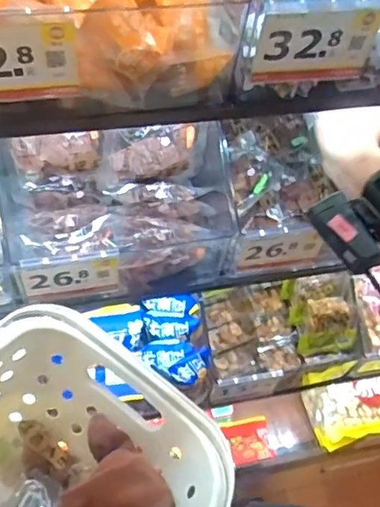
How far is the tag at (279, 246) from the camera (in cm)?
57.5
